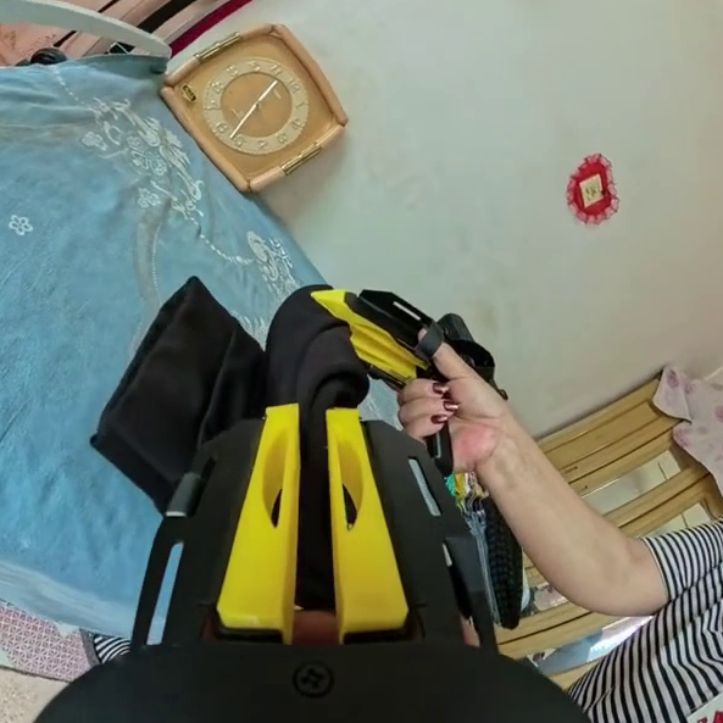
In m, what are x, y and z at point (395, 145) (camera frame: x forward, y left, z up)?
(0.980, -0.121, 0.673)

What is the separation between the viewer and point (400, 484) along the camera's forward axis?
0.088 metres

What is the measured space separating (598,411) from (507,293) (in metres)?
1.360

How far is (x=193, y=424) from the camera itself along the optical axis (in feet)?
0.798

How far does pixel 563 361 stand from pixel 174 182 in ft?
6.250

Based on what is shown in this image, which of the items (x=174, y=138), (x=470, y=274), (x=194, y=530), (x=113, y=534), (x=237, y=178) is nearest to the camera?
(x=194, y=530)

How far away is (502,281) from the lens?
1.365m

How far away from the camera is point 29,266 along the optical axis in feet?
0.621

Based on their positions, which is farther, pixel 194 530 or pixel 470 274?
pixel 470 274

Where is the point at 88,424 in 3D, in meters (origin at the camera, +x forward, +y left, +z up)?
(0.188, 0.189, -0.037)

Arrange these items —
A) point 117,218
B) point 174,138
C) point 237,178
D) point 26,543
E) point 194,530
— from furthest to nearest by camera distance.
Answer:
point 237,178 → point 174,138 → point 117,218 → point 26,543 → point 194,530

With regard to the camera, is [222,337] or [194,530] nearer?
[194,530]

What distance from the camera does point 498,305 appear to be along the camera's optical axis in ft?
4.720

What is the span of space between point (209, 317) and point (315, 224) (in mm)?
868

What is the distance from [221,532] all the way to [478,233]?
1.340 meters

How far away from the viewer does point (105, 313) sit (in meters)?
0.252

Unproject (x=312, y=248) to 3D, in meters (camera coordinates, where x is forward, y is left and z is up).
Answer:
(1.141, 0.156, 0.387)

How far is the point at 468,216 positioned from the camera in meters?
1.169

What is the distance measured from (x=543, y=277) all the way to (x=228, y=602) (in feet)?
5.270

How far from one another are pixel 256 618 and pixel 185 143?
88.5cm

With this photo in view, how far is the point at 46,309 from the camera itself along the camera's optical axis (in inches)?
7.62

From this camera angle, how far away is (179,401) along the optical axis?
0.791ft
